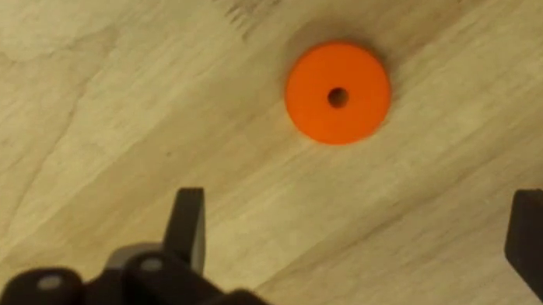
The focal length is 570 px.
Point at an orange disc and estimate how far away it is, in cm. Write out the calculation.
Position in the image: (338, 71)
Edges: (285, 106), (389, 80)
Apparent span = sqrt((389 - 285)**2 + (106 - 80)**2) = 107 px
Actual span ~ 3.6 cm
Depth = focal length * actual span / apparent span = 570 * 3.6 / 107 = 19.2 cm
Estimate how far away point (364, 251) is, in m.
0.224
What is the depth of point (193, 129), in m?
0.217
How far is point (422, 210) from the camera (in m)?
0.217
